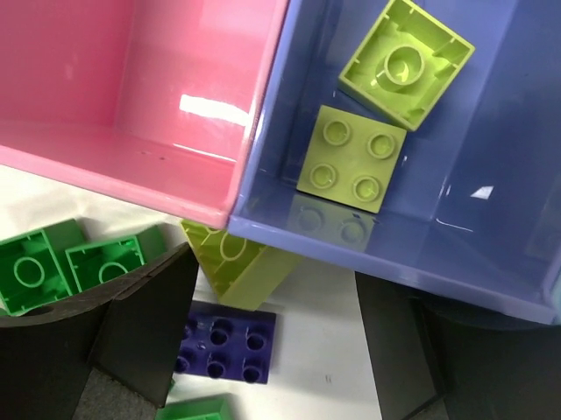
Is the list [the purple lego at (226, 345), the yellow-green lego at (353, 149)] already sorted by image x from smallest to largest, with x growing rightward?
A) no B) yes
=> B)
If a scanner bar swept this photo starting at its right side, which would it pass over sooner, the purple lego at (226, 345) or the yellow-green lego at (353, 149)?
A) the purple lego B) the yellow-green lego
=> B)
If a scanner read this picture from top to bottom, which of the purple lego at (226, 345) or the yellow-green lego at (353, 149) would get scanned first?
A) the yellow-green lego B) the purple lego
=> A)
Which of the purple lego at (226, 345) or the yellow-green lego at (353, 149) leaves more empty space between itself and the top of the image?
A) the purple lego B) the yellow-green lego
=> A)
